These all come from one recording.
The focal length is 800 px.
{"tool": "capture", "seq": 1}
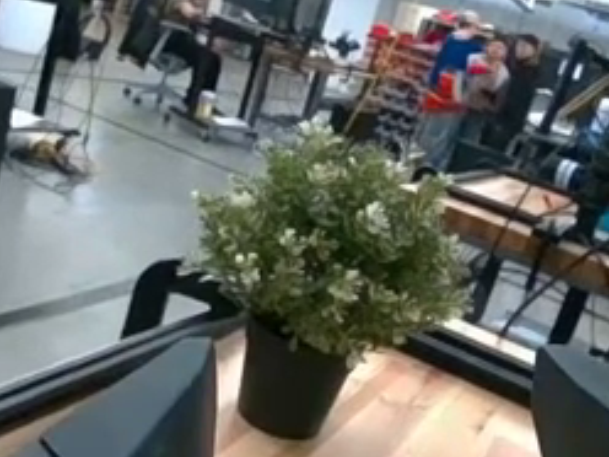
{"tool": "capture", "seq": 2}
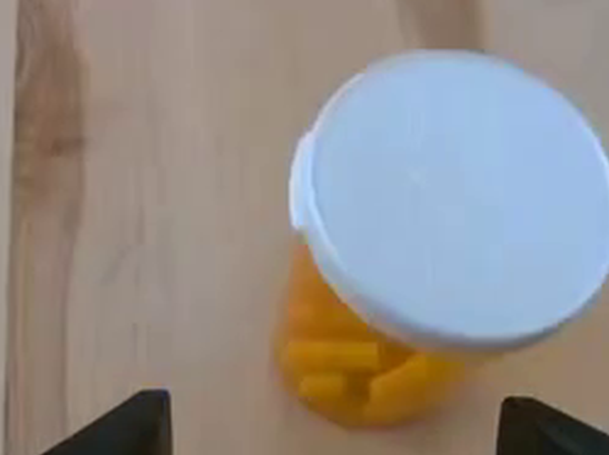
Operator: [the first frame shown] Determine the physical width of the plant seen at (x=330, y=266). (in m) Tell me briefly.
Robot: The real width of the plant seen at (x=330, y=266) is roughly 0.173 metres.
